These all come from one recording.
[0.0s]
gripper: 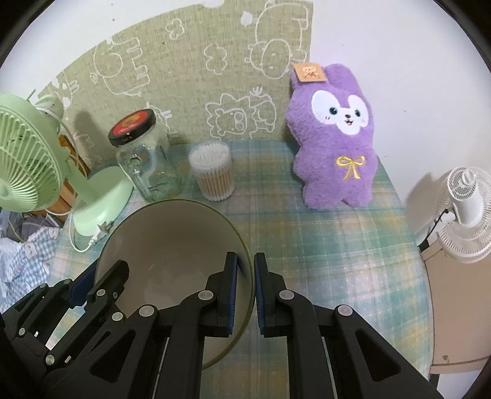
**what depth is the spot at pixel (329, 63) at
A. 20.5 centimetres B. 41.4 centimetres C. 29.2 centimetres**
A.

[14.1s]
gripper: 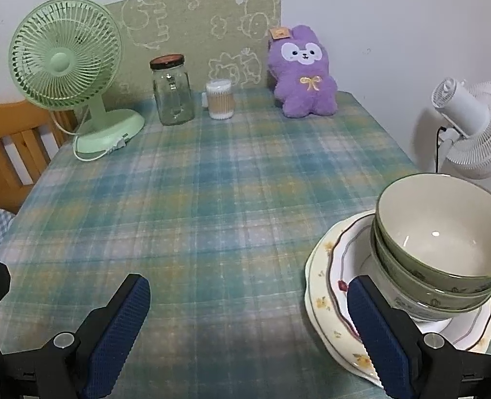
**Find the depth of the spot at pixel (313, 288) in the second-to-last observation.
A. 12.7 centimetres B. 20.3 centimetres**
B.

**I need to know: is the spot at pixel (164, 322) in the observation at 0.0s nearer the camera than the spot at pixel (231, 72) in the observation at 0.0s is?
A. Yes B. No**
A.

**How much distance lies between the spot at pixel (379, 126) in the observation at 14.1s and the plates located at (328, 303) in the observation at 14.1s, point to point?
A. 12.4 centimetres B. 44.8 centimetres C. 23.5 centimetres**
B.

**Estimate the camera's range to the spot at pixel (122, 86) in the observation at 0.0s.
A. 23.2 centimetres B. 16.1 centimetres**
A.

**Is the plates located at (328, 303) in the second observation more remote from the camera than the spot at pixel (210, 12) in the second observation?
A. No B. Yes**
A.

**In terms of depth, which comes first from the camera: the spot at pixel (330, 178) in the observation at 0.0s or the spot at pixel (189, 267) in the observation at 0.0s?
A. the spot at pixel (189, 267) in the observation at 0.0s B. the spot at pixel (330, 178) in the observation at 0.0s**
A.

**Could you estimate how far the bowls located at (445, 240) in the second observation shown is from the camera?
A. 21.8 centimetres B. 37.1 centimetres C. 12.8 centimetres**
A.

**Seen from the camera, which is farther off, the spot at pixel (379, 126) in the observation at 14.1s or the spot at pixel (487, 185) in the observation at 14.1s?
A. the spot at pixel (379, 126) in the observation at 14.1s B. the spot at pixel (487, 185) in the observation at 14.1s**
B.

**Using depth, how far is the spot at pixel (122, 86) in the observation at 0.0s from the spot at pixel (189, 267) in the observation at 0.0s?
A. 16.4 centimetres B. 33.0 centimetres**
B.

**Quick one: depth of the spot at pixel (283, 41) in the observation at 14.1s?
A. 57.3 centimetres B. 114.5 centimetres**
A.

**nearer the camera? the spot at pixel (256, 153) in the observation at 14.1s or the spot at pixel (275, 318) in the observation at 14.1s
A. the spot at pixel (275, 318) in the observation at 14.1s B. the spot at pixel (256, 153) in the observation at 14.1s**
A.

